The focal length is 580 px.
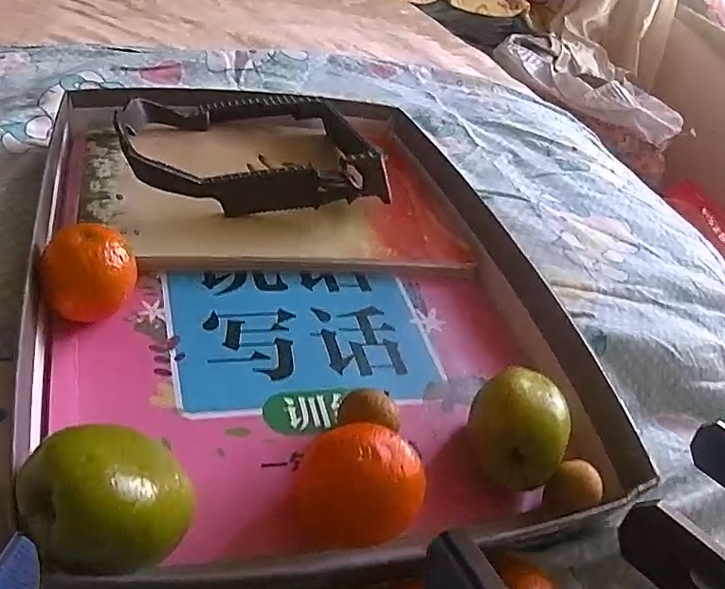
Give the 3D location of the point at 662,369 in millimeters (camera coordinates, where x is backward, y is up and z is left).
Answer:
(-312, -37, -181)

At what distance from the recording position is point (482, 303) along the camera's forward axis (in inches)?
11.84

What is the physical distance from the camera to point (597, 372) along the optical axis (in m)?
0.242

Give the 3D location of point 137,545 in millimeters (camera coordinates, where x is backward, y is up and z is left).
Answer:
(-126, -62, 54)

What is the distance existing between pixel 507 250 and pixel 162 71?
0.983ft

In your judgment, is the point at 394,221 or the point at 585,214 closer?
the point at 394,221

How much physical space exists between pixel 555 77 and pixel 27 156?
4.766 ft

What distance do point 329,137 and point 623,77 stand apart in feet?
5.187

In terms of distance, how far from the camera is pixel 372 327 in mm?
262

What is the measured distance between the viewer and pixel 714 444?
0.183 m

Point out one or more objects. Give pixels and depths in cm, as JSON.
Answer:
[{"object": "shallow grey tray", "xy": [539, 309], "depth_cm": 27.9}]

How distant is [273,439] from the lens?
20.2cm

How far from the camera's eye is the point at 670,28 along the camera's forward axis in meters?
1.546

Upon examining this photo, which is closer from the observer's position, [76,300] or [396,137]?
[76,300]

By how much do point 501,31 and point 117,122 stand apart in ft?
5.335

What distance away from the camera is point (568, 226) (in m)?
0.404

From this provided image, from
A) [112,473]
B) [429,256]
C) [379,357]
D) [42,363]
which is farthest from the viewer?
[429,256]

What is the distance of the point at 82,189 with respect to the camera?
273 millimetres
